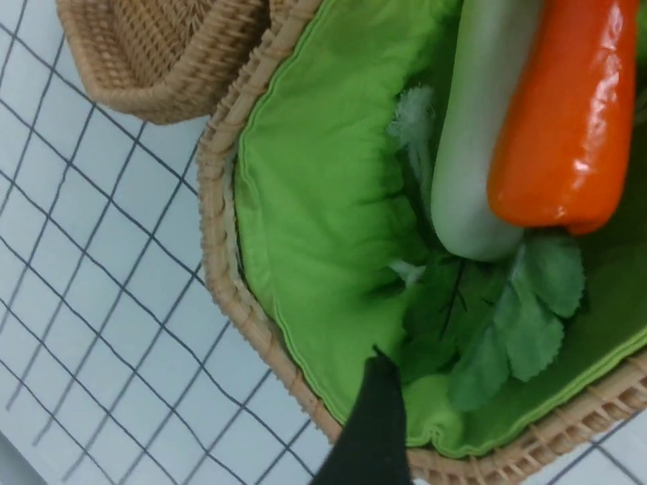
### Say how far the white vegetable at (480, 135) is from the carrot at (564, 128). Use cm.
Just about 3.3 centimetres.

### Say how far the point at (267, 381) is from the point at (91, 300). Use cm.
Just about 15.4 centimetres.

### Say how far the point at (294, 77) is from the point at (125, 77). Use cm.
Just about 13.1 centimetres.

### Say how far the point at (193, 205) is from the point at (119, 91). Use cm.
Just about 11.3 centimetres.

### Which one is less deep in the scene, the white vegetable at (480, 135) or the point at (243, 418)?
The white vegetable at (480, 135) is in front.

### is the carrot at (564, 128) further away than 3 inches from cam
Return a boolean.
true

